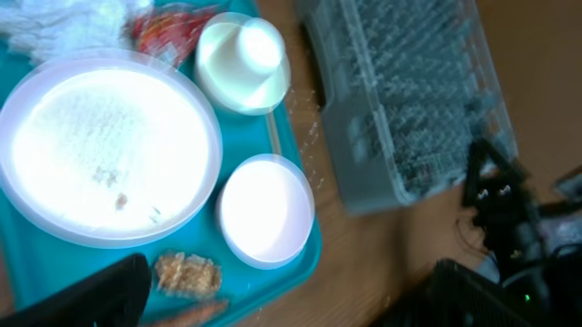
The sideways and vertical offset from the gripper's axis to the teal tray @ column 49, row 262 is 20.5 cm to the left and 11.1 cm down.
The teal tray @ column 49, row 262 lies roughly 25.9 cm from the fingertips.
